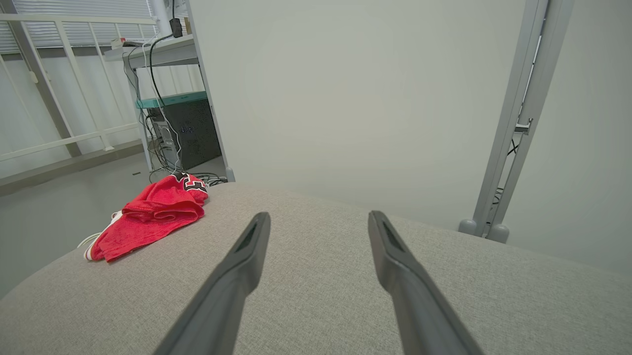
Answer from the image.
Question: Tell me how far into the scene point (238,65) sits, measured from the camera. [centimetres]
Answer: Approx. 84.5 cm

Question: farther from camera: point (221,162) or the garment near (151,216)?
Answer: Point (221,162)

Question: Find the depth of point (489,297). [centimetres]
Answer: Approx. 26.9 cm

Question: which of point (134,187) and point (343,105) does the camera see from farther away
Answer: Point (134,187)

